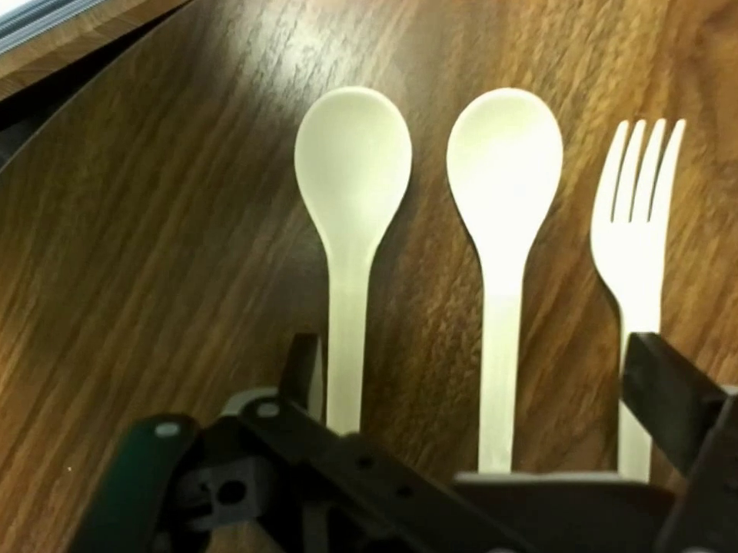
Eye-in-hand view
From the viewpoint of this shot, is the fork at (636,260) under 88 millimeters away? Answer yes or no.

No.

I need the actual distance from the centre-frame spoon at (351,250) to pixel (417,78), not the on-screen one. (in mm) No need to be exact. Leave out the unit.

62

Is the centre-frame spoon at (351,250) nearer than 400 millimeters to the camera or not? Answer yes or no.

Yes.

